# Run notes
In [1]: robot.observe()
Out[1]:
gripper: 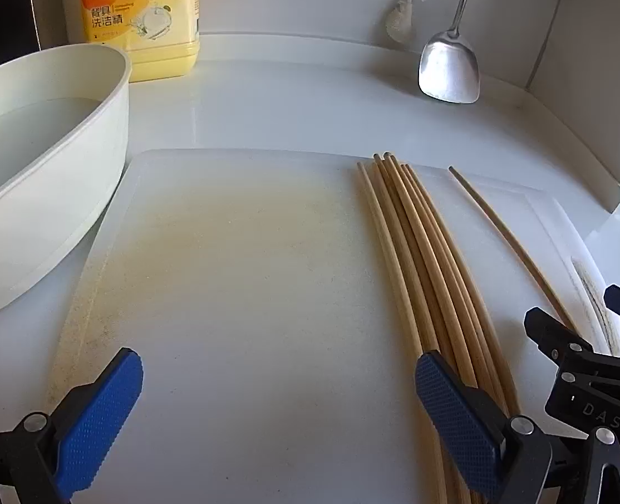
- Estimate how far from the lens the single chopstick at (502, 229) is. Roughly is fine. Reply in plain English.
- Maybe 9 inches.
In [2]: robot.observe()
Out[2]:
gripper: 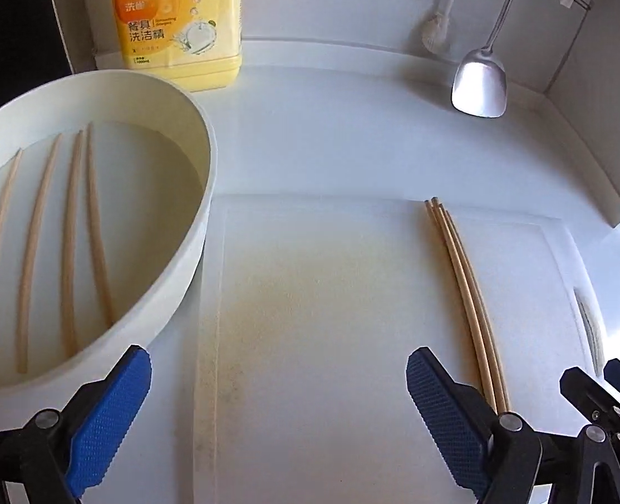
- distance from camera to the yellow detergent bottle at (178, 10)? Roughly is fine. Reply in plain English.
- About 10 inches from the camera.
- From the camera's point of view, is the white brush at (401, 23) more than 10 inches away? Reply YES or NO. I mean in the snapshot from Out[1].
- YES.
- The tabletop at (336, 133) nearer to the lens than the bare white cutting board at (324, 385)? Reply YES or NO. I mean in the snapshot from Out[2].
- NO.
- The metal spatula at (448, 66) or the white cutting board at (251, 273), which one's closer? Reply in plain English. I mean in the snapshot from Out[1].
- The white cutting board is closer.
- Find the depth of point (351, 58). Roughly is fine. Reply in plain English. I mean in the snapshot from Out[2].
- Its depth is about 16 inches.
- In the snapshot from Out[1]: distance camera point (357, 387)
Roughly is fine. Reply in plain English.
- Depth: 6 inches.
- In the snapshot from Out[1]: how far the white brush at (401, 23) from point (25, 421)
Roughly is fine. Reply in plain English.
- Roughly 20 inches in a straight line.
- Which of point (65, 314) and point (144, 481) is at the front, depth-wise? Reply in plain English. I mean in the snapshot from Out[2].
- The closer one is point (144, 481).
